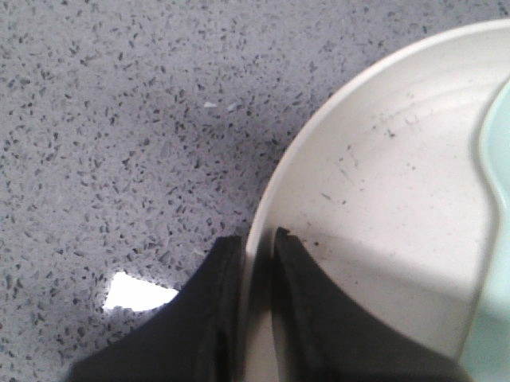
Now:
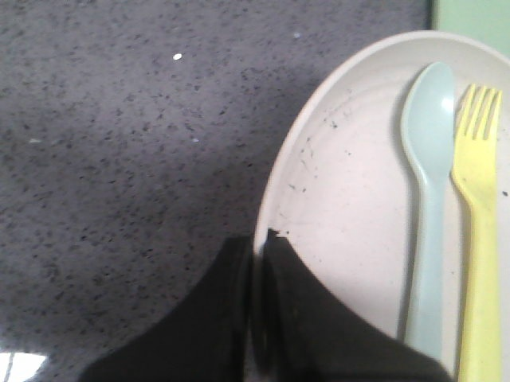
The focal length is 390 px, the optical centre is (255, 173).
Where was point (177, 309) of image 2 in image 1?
on the gripper
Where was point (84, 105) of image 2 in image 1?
[270, 58]
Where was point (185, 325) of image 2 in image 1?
on the gripper
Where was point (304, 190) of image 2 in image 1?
moved
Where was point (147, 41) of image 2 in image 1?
out of view
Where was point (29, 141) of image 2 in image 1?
[204, 104]
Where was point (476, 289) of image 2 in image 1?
out of view
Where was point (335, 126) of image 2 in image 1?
moved
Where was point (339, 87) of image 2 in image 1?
moved
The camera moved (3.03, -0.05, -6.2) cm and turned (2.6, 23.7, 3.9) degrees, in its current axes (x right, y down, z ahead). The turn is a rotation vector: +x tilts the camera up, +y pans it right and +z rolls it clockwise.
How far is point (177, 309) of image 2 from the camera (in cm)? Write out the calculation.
Match in image 1: it moves with the camera, so can't triangulate
Depth by eye ≈ 7.6 cm
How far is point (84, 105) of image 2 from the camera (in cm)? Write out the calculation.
Match in image 1: (270, 58)
Lens distortion: small
Without the rotation = (270, 58) rotated by (-2.6, -23.7, -3.9) degrees = (94, 74)
Shift in y = 74 − 105 = -31 px
Pixels from centre = 74 − 173 = -99 px
Depth = (focal length × move down − pixels from centre × move ahead) ÷ shift = (390 × (-0.05) − (-99) × (-6.2)) ÷ (-31) = (-19.5 − 613.8) ÷ (-31) = -633.3 ÷ (-31) = 20.4 cm
